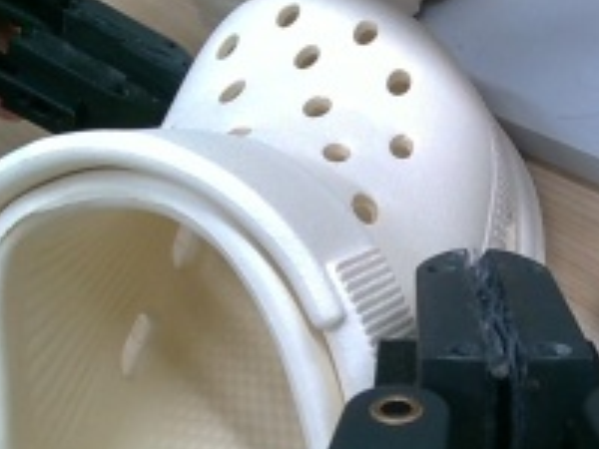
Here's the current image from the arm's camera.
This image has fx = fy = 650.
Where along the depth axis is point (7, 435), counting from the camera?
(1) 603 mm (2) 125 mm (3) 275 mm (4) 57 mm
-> 2
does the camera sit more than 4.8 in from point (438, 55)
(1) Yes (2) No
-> 1
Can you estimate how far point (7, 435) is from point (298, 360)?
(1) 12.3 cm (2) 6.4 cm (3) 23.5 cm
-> 2
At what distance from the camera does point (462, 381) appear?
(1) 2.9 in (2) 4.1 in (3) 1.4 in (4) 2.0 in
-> 1
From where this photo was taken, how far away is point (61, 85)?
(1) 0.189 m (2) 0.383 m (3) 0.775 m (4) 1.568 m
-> 1
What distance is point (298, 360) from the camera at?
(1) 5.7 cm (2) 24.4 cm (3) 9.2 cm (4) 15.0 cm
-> 3
